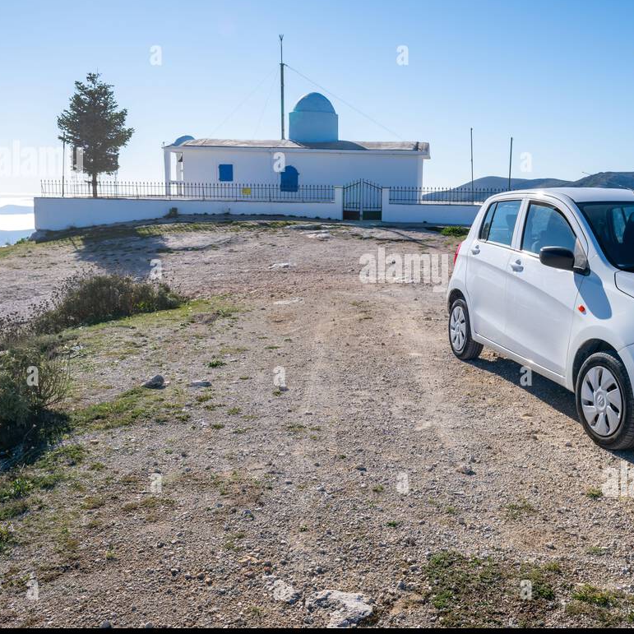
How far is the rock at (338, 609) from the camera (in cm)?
317.0
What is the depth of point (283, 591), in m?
3.279
